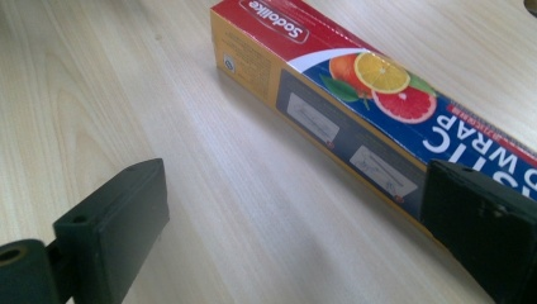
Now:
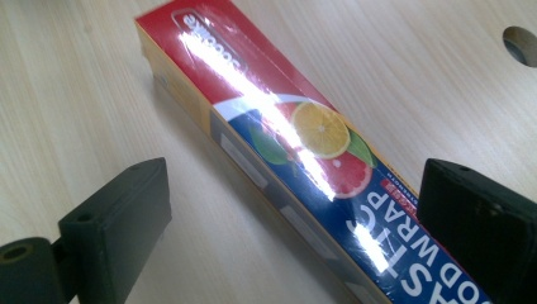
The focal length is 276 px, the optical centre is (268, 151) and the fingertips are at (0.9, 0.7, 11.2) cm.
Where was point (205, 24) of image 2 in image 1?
[267, 6]
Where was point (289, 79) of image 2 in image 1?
[345, 37]
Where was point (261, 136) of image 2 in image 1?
[332, 81]
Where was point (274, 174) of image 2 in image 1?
[349, 110]
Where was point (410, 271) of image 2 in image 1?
[495, 179]
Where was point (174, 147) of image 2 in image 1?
[244, 122]
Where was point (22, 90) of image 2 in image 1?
[113, 88]
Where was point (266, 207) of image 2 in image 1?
[336, 165]
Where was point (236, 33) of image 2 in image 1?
[294, 8]
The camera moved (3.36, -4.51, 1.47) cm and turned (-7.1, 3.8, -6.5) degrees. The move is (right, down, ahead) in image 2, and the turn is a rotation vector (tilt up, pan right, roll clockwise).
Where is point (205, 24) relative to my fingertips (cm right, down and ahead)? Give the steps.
In image 1: (267, 6)
Lens distortion: small
Corrected for the turn = (267, 6) rotated by (7.1, -3.8, 6.5) degrees = (268, -41)
Shift in y = -41 − 24 = -65 px
Pixels from centre = -41 − 151 = -192 px
Depth = (focal length × move down − pixels from centre × move ahead) / shift = (276 × (-4.51) − (-192) × 1.47) / (-65) = (-1244.76 − (-282.24)) / (-65) = -962.52 / (-65) = 14.8 cm
Right of the camera = (x − centre x) × depth / focal length = (205 − 268) × 14.8 / 276 = -3.4 cm
Down from the camera = (y − centre y) × depth / focal length = (24 − 151) × 14.8 / 276 = -6.8 cm
From the fingertips = (right, down, depth) − fingertips = (-3.4, -6.8, 14.8) − (0.9, 0.7, 11.2) = (-4.3, -7.5, 3.6) cm
Would closing now pinch that exact spot? no
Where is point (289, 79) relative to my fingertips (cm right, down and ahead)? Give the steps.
In image 1: (345, 37)
Lens distortion: small
Corrected for the turn = (345, 37) rotated by (7.1, -3.8, 6.5) degrees = (344, 6)
Shift in y = 6 − 79 = -73 px
Pixels from centre = 6 − 151 = -145 px
Depth = (focal length × move down − pixels from centre × move ahead) / shift = (276 × (-4.51) − (-145) × 1.47) / (-73) = (-1244.76 − (-213.15)) / (-73) = -1031.61 / (-73) = 14.1 cm
Right of the camera = (x − centre x) × depth / focal length = (289 − 268) × 14.1 / 276 = 1.1 cm
Down from the camera = (y − centre y) × depth / focal length = (79 − 151) × 14.1 / 276 = -3.7 cm
From the fingertips = (right, down, depth) − fingertips = (1.1, -3.7, 14.1) − (0.9, 0.7, 11.2) = (0.2, -4.4, 2.9) cm
Would closing now pinch that exact spot? no
